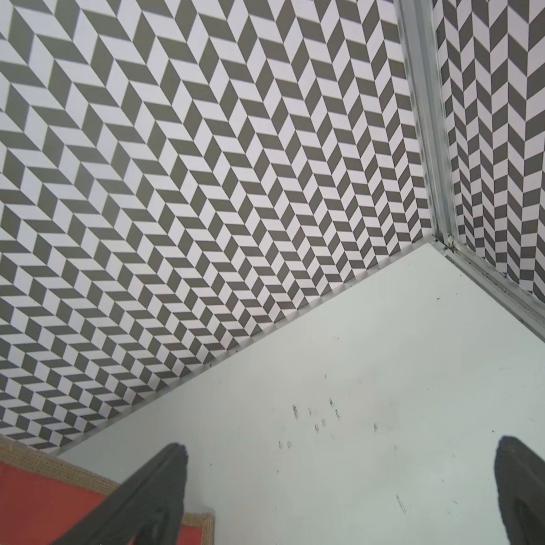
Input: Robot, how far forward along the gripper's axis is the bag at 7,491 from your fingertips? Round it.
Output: 5 cm
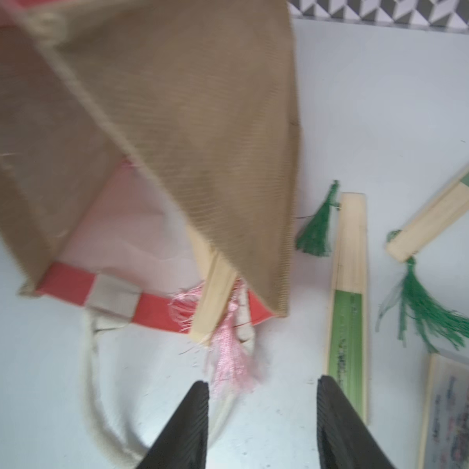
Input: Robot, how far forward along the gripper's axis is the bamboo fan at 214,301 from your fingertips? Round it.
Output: 13 cm
